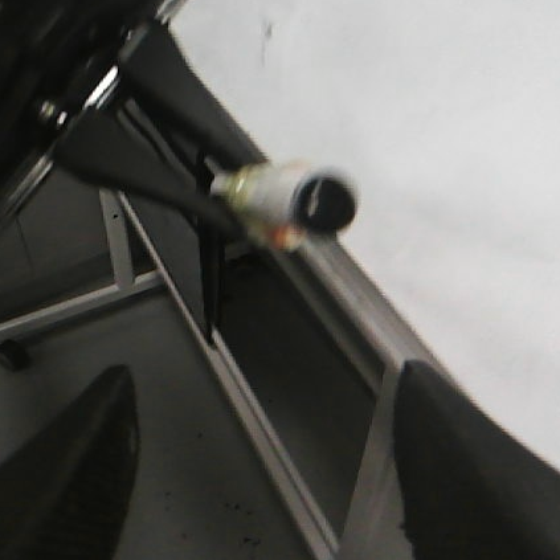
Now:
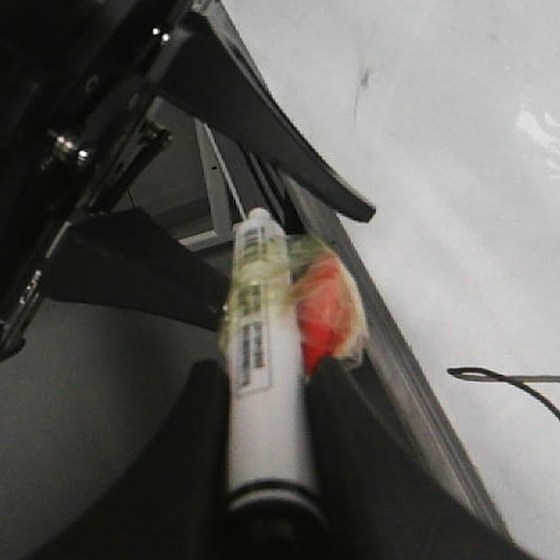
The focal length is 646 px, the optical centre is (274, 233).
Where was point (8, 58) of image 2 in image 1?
moved
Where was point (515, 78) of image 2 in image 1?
[387, 0]
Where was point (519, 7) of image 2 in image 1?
out of view
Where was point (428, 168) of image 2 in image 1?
[326, 82]
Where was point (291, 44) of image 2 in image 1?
[201, 18]
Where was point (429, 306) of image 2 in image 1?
hidden
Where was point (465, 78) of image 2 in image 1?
[349, 9]
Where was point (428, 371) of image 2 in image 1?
[341, 232]
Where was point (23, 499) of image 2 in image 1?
out of view
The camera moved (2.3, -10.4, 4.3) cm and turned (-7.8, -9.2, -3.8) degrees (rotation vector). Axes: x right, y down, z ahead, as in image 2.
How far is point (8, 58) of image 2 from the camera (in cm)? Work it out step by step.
In image 1: it moved, so can't triangulate
Estimated depth ≈ 16.6 cm
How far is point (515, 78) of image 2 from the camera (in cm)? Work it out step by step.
In image 1: (387, 0)
Lens distortion: small
With the camera's turn undone = (387, 0) rotated by (7.8, 9.2, 3.8) degrees = (529, -106)
Disparity in y = -106 − 78 = -184 px
Pixels from centre = -106 − 233 = -339 px
Depth = (focal length × move down − pixels from centre × move ahead) ÷ disparity = (646 × (-10.4) − (-339) × 4.3) ÷ (-184) = (-6718.4 − (-1457.7)) ÷ (-184) = -5260.7 ÷ (-184) = 28.6 cm
